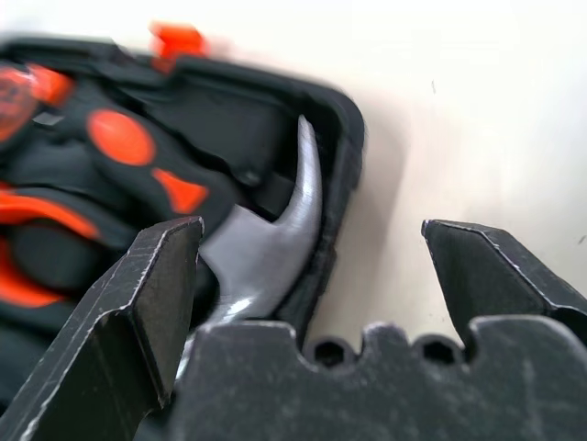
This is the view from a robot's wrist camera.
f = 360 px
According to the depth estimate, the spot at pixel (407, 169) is 14 cm from the camera.
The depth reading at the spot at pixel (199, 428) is 4 cm.
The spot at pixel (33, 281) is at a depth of 14 cm.
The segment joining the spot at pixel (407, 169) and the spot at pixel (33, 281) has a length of 15 cm.
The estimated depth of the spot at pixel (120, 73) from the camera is 16 cm.
